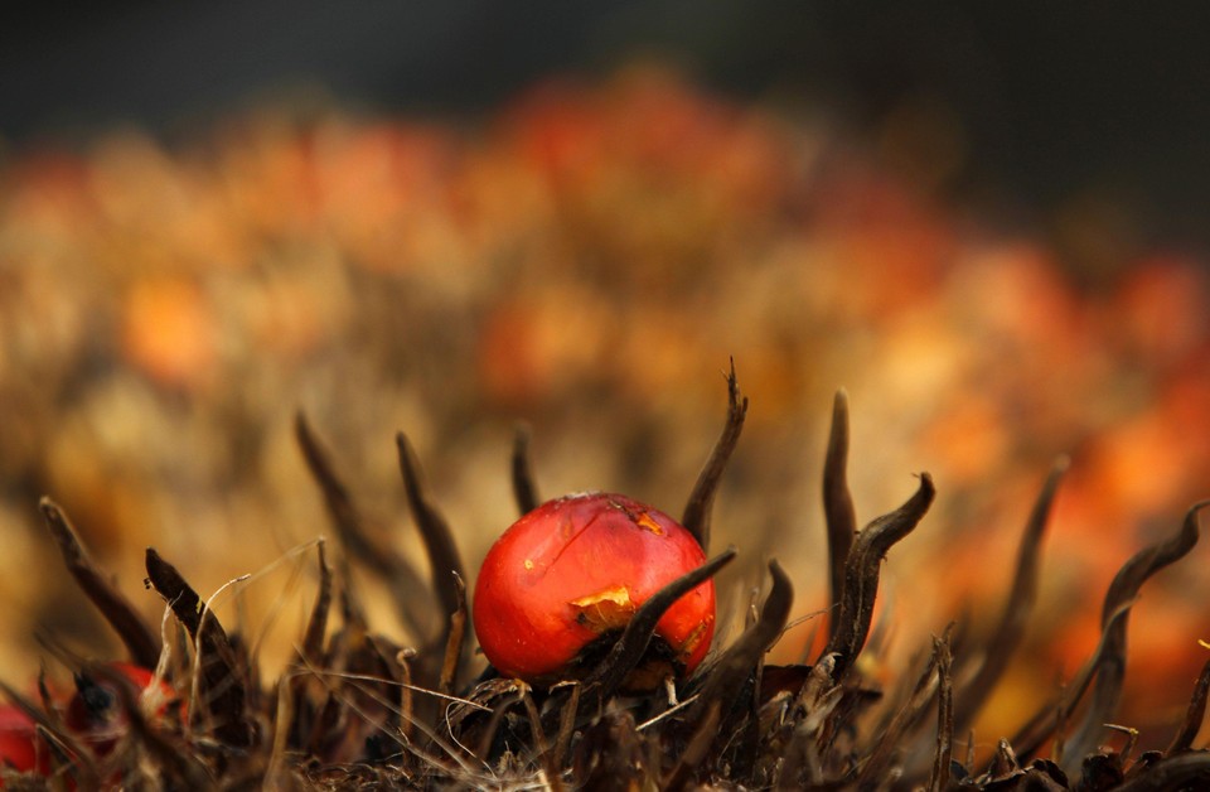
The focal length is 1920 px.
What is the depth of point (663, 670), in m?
0.26
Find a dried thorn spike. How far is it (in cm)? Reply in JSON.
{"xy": [1012, 605], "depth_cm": 30.2}
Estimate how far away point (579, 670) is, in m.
0.26
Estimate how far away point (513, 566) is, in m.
0.25
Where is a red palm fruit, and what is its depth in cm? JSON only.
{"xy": [587, 587], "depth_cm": 24.9}
